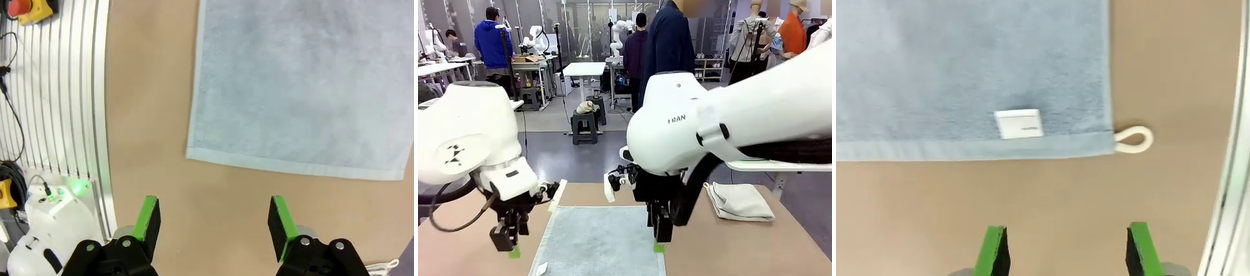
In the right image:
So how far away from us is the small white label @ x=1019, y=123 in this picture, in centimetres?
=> That's 26.8 centimetres.
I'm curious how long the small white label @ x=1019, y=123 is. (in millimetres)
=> 35 millimetres.
